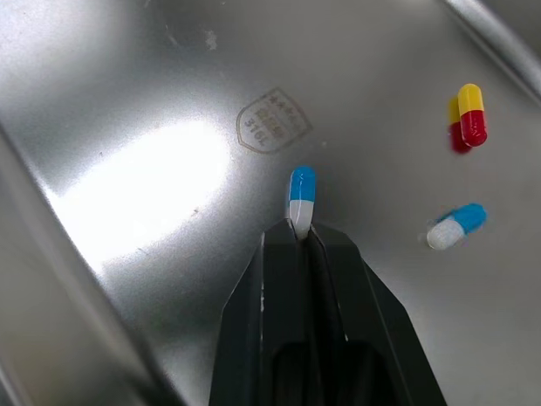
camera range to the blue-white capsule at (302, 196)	10.5 cm
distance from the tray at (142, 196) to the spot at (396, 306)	8.1 cm
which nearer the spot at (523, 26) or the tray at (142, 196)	The tray at (142, 196)
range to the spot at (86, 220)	10.4 cm
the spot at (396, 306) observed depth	6.6 cm
